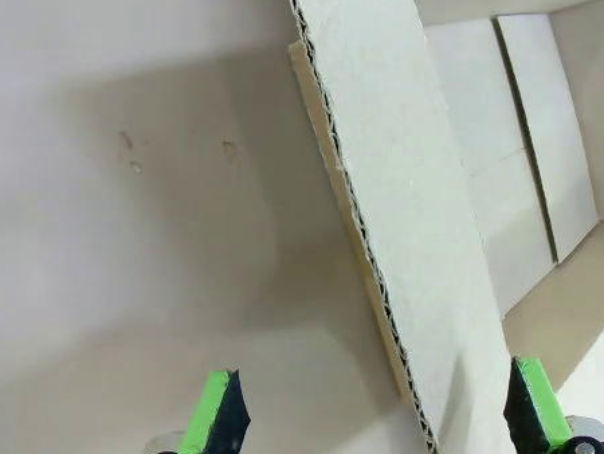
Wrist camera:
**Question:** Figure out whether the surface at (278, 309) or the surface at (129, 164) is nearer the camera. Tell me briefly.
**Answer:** That's the surface at (129, 164).

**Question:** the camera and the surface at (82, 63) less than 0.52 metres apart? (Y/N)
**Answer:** Y

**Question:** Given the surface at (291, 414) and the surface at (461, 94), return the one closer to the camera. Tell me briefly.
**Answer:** the surface at (291, 414)

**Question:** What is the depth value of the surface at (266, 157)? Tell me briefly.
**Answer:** Looks like 0.278 metres.

